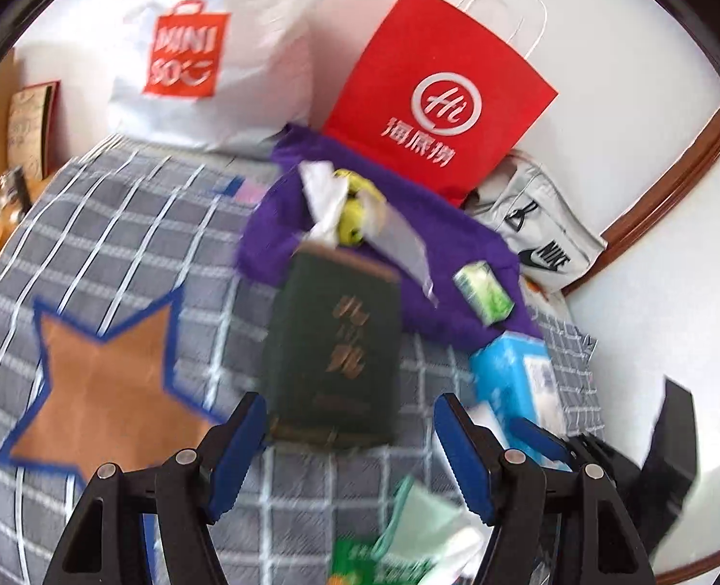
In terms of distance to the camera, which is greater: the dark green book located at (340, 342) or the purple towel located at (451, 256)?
The purple towel.

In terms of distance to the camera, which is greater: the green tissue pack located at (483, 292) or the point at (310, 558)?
The green tissue pack located at (483, 292).

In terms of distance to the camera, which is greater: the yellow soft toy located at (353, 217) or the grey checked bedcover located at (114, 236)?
The yellow soft toy.

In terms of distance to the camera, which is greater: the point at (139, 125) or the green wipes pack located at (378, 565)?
The point at (139, 125).

